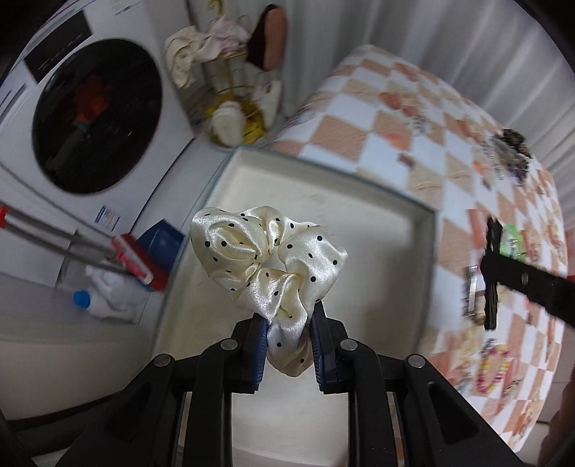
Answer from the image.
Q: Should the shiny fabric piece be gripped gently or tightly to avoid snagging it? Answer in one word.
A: Gently
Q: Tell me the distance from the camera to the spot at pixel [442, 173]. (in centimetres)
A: 24.7
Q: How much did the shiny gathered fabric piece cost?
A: The photo can't show what it cost.
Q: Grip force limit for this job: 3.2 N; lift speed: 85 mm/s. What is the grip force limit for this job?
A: 3.2 N
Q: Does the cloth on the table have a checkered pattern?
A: Yes, it does.
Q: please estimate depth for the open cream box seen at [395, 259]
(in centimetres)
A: 20.4
